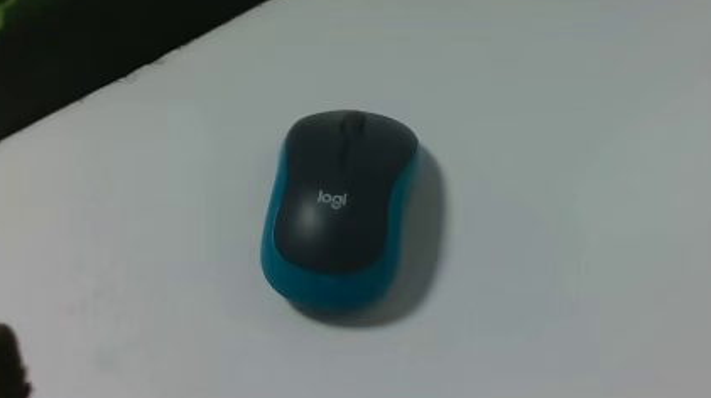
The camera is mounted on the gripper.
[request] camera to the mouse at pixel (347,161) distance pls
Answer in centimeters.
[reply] 40.3
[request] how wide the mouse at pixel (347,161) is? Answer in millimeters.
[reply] 53
